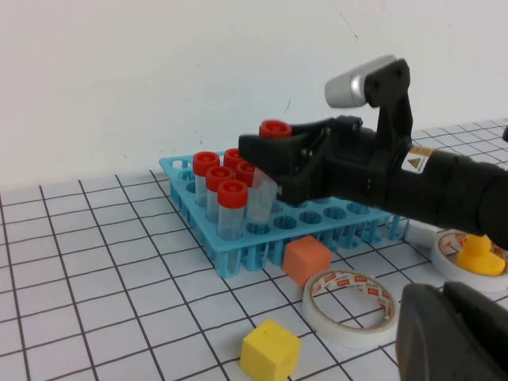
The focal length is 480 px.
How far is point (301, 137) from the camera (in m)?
0.400
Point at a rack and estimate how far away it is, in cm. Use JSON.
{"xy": [229, 255], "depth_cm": 48.8}
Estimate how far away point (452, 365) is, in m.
0.078
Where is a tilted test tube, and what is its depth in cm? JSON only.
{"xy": [263, 194], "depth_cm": 46.9}
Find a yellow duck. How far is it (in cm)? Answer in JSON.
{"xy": [482, 254], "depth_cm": 53.0}
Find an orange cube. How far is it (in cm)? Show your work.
Pixel: (307, 260)
Edges: (288, 275), (321, 243)
Size in pixels = sqrt((321 - 288)^2 + (275 - 243)^2) = 46 px
Physical size ≈ 4.9 cm
Distance from the camera = focal length * physical size / size in pixels = 480 * 4.9 / 46 = 51.1 cm
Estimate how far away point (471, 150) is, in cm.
86.9
